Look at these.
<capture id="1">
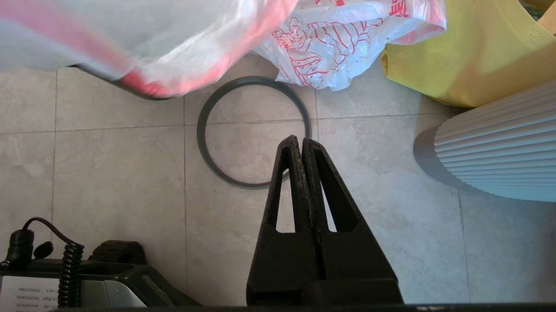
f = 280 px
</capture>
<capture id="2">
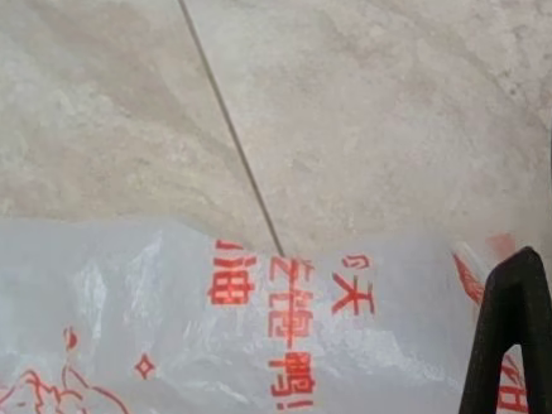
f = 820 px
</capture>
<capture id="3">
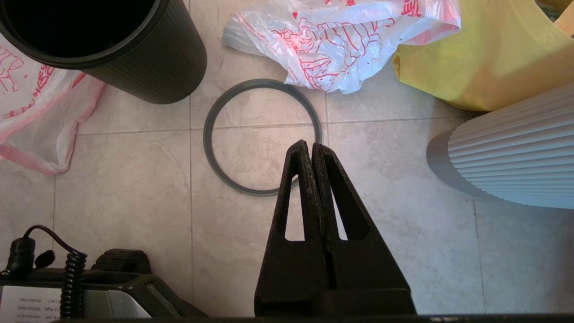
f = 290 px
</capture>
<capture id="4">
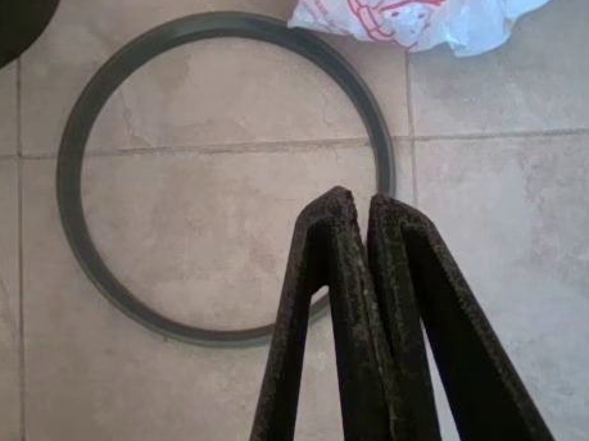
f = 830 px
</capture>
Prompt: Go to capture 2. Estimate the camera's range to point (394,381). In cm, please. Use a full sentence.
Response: Along the camera's viewing axis, point (394,381) is 37.2 cm out.

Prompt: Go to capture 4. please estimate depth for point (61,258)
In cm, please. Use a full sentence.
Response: Measured from the camera, point (61,258) is 62.3 cm away.

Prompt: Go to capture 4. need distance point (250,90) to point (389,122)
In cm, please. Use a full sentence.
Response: From point (250,90) to point (389,122) it is 10.8 cm.

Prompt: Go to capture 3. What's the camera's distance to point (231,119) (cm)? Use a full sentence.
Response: Point (231,119) lies at roughly 62.7 cm from the camera.

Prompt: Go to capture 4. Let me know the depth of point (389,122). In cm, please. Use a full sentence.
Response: Judging by eye, point (389,122) is 62.4 cm from the camera.

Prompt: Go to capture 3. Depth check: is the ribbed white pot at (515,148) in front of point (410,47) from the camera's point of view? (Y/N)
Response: Y.

